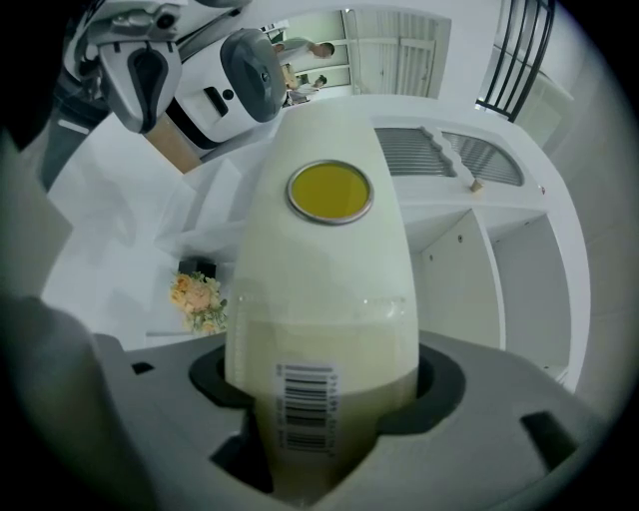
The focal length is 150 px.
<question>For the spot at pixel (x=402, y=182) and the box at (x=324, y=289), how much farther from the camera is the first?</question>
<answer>16.6 centimeters</answer>
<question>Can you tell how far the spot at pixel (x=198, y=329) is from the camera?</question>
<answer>31.1 centimeters</answer>
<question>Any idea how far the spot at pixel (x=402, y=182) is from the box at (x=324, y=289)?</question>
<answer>24.9 centimeters</answer>
